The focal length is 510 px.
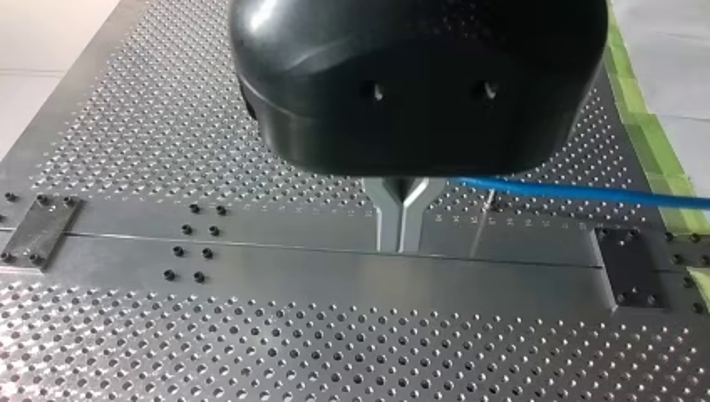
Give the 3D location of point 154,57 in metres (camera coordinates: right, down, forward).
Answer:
(-0.310, -0.240, 0.771)

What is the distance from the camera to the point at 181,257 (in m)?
0.535

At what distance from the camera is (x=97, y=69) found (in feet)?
2.453

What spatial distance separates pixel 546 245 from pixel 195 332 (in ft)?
1.226

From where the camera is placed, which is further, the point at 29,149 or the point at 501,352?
the point at 29,149

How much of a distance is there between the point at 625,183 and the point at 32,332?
0.658m

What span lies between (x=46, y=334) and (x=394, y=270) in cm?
33.7

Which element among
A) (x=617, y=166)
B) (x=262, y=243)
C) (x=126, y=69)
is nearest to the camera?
(x=262, y=243)

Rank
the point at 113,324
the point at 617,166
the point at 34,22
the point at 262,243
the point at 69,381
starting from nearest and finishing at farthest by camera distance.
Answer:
1. the point at 69,381
2. the point at 113,324
3. the point at 262,243
4. the point at 617,166
5. the point at 34,22

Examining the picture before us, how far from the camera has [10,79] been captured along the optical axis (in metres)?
1.802

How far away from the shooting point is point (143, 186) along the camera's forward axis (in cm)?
60.0

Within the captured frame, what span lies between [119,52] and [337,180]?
1.405 feet

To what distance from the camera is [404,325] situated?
0.489m

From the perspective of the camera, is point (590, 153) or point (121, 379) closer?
point (121, 379)

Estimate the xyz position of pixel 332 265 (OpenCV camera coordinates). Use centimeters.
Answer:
(-3.0, 5.1, 53.2)

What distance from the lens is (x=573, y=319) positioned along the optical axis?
497 millimetres

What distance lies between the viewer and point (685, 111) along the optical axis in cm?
71.0

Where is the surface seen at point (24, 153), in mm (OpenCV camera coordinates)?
(-416, -79, 631)

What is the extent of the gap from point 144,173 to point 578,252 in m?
0.506

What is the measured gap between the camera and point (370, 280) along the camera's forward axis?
0.521 m

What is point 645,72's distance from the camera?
77.0cm

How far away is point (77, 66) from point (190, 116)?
0.709 ft

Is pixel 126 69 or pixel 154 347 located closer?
pixel 154 347
